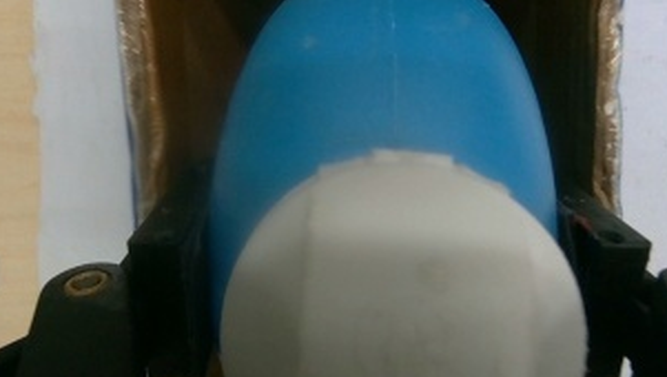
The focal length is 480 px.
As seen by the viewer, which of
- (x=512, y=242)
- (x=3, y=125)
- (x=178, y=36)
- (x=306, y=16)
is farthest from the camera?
(x=3, y=125)

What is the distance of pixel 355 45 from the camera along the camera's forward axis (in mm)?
76

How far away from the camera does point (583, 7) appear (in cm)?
9.7

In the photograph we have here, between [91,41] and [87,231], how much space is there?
11.0 centimetres

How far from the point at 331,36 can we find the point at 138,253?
0.046 metres

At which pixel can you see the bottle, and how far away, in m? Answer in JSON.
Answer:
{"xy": [384, 114], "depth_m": 0.072}

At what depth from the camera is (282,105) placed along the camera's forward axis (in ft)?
0.253

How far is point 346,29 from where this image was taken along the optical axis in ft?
0.256

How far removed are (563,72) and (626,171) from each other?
0.665 feet

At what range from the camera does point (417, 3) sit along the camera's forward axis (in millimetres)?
81

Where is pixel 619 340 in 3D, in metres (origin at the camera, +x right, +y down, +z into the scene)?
(0.044, 0.024, 0.078)

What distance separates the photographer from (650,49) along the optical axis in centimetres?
24.8

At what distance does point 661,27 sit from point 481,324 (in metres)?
0.263

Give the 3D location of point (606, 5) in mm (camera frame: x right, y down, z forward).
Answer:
(53, -36, 93)

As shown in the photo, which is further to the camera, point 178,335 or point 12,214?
point 12,214

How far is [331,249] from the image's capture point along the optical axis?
0.195ft

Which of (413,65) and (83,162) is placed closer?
(413,65)

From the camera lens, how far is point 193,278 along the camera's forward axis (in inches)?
2.98
